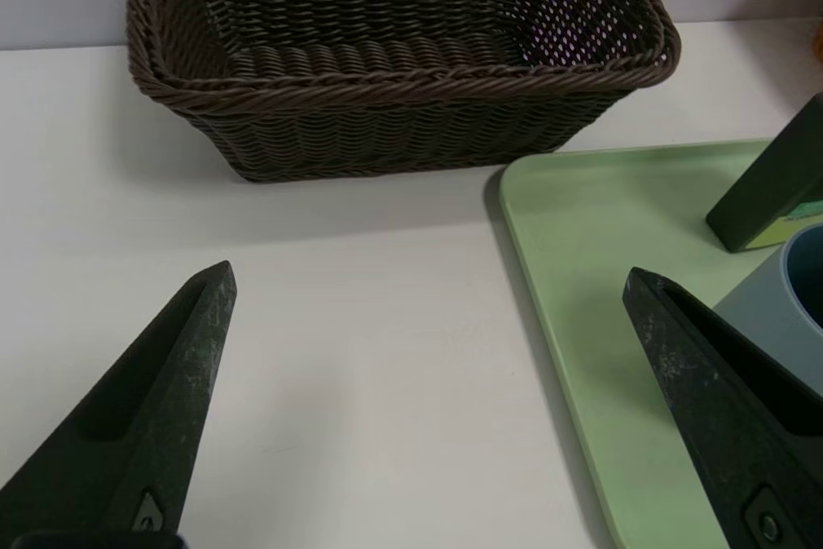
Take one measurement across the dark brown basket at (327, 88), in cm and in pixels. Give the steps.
Actual span ≈ 25.9 cm
Edges: (141, 90), (632, 90)
Apparent span = 632 − 141 = 491 px
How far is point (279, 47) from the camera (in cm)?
41.1
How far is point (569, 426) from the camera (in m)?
0.277
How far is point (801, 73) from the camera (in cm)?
44.8
